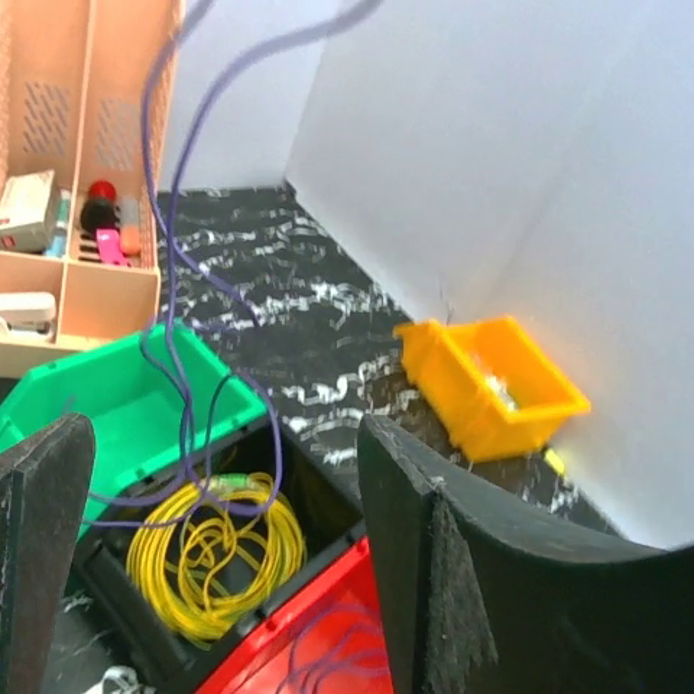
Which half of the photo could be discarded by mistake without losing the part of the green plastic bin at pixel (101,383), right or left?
right
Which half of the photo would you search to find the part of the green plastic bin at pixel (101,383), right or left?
left
